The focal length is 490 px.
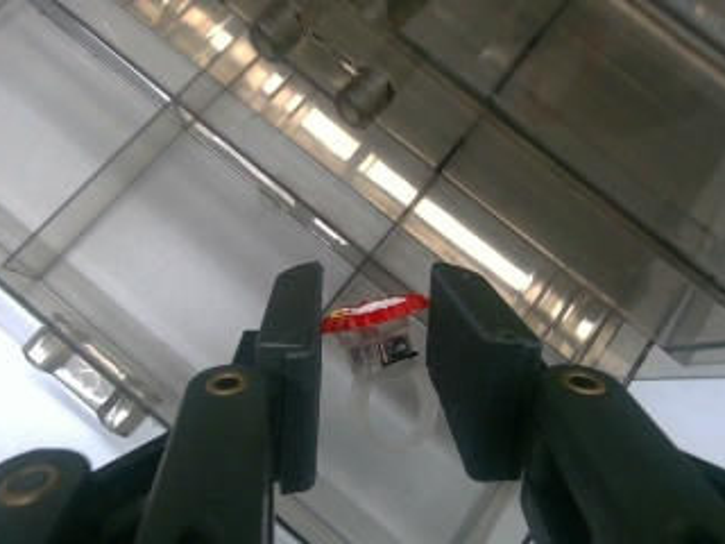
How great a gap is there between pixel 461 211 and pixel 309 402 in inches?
4.38

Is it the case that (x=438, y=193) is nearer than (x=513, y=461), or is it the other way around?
(x=513, y=461)

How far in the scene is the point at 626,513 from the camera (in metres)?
0.05

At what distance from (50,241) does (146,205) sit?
30 millimetres

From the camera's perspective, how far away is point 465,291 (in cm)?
8.8

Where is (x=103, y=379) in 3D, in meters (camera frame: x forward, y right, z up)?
(0.134, -0.074, -0.031)

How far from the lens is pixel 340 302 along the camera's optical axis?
153 mm

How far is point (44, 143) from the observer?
5.72 inches

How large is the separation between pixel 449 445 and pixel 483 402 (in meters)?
0.08

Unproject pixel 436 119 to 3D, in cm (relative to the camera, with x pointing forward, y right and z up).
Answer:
(11.1, 1.6, 3.4)

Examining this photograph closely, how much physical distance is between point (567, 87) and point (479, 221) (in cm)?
8.3

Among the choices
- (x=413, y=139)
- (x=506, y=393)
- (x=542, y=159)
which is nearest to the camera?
(x=506, y=393)

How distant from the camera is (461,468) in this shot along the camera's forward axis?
0.490 ft

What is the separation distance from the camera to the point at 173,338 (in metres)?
0.14

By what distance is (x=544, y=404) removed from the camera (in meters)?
0.07

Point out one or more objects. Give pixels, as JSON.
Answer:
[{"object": "small red-topped clear plastic ring", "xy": [377, 316]}]

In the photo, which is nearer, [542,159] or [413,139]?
[542,159]

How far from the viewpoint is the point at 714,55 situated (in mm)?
67
